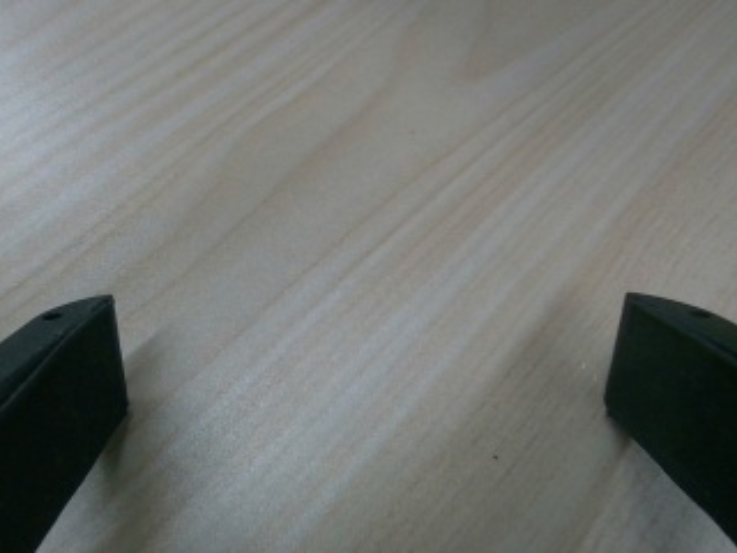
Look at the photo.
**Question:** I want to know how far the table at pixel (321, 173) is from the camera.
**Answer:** about 12.5 centimetres

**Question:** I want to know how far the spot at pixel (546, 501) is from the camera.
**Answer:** about 9.5 centimetres

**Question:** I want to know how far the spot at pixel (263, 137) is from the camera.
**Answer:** about 12.9 centimetres

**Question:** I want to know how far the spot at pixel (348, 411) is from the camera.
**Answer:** about 9.9 centimetres

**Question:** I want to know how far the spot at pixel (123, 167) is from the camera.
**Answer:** about 12.1 centimetres

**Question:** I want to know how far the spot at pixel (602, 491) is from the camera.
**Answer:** about 9.7 centimetres

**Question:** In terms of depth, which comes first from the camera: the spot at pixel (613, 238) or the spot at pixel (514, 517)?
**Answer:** the spot at pixel (514, 517)

